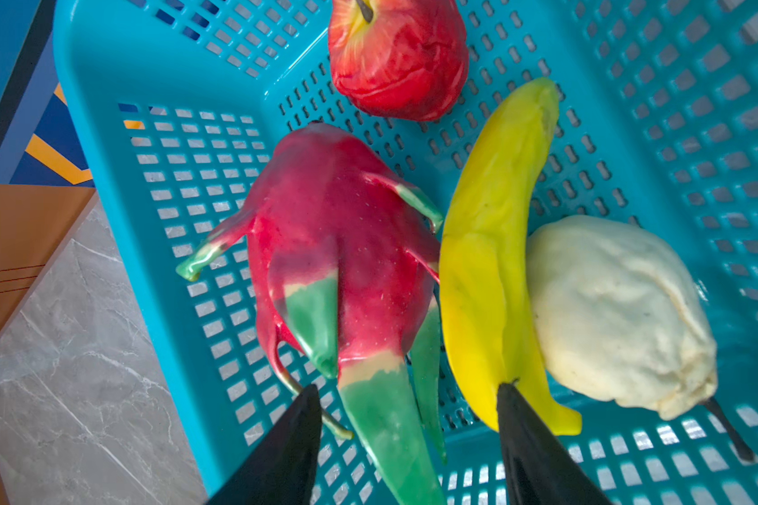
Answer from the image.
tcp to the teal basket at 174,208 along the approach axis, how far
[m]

Something like 0.097 m.

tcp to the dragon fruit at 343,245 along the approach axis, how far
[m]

Something like 0.042 m.

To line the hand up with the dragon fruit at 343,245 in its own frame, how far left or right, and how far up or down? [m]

Shift 0.025 m to the left and 0.028 m up.

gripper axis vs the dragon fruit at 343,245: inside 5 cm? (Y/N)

Y

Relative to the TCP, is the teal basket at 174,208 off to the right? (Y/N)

N

